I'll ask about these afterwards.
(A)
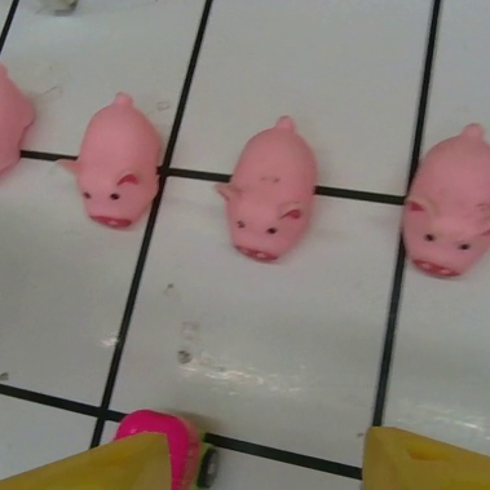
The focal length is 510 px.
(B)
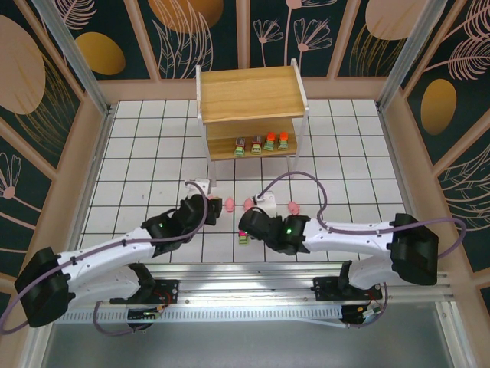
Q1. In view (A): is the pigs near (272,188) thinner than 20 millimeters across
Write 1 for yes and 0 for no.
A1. 0

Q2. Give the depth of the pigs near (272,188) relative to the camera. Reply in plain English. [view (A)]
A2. The scene depth at the pigs near (272,188) is 178 millimeters.

